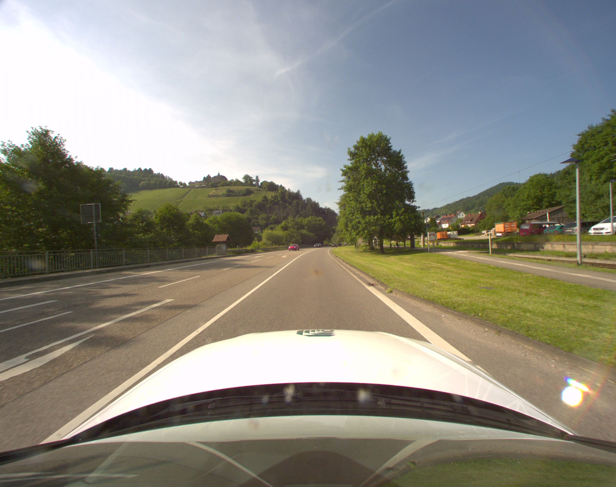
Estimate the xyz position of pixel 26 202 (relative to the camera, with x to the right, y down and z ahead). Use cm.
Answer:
(-2079, -287, 1676)

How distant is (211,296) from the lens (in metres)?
6.76

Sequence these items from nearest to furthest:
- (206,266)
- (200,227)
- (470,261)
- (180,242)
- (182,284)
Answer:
(182,284), (470,261), (206,266), (180,242), (200,227)

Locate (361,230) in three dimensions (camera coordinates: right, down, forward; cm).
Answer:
(538, -121, 2507)

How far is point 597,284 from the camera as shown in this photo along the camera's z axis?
655 cm

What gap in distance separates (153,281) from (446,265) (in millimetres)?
14634

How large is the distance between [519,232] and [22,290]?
139 ft

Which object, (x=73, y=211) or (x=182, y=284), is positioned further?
(x=73, y=211)

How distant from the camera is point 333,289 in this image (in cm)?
767

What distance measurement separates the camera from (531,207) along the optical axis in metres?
63.1

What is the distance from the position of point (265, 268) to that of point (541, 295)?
41.3ft

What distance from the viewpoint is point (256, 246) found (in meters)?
48.9

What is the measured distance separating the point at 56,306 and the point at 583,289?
13.8m

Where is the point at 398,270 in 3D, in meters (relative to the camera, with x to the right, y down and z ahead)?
(4.42, 1.41, 11.81)

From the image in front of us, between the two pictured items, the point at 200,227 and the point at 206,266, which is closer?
the point at 206,266

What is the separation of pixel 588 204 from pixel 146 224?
6249cm

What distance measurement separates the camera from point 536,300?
17.2 ft

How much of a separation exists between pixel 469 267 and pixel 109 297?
1491 centimetres

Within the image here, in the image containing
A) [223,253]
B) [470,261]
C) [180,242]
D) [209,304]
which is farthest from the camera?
[180,242]

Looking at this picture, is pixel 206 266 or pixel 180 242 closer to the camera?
pixel 206 266

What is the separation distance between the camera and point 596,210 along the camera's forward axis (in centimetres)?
2896

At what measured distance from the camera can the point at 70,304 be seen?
610cm

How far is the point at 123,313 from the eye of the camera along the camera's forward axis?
17.4 feet
